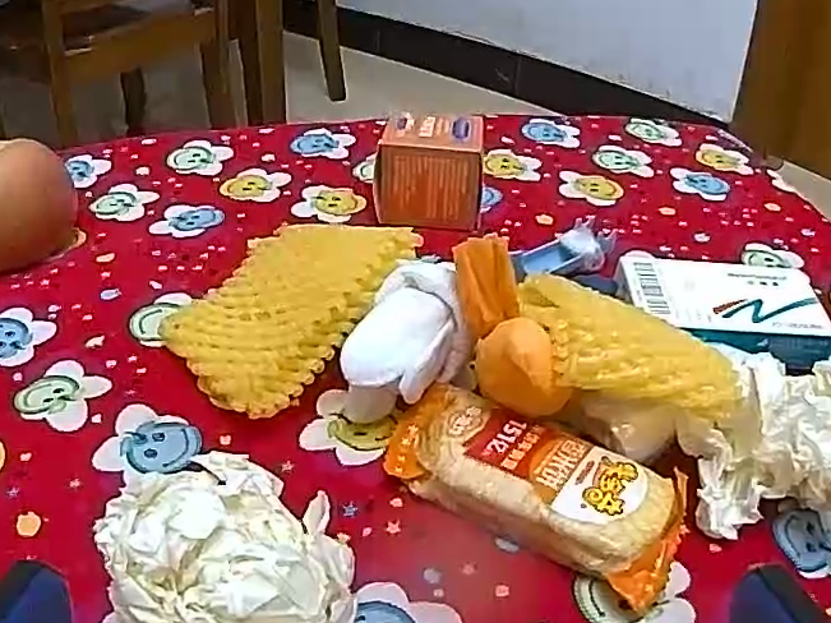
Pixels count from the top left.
Q: Need depth of the orange box from the camera.
A) 36.2 cm
B) 22.4 cm
A: A
Q: The orange box — how wide is it in reality?
A) 4.8 cm
B) 2.7 cm
C) 8.8 cm
A: A
